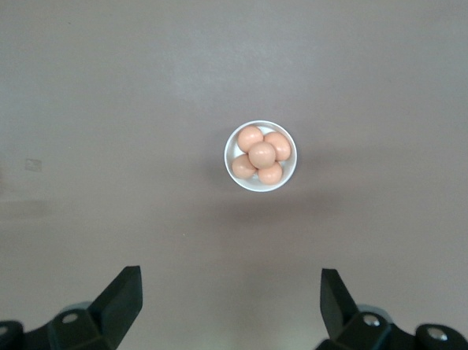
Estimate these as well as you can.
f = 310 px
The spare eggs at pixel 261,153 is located 35 centimeters from the end effector's fingertips.
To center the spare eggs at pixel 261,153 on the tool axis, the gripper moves 3 centimeters right and 4 centimeters up.
